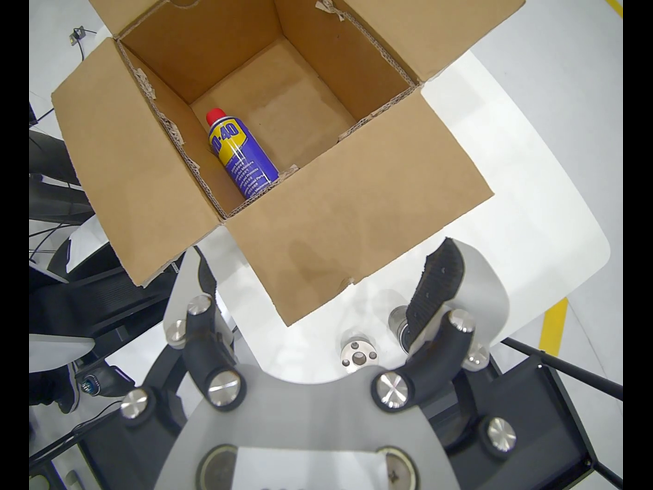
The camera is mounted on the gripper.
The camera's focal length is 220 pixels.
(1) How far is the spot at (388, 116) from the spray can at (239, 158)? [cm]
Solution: 21.1
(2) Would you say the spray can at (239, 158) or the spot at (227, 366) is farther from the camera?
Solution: spray can at (239, 158)
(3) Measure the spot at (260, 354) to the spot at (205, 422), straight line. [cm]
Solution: 36.2
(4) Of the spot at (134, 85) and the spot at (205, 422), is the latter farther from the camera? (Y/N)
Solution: N
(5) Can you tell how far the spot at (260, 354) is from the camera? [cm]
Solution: 37.3
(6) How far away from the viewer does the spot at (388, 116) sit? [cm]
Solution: 20.4
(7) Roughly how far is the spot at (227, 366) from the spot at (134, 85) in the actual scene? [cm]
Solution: 32.6
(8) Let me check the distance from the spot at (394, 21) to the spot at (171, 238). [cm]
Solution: 30.7
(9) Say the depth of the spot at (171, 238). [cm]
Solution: 22.1
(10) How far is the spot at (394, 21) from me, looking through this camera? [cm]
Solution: 20.0
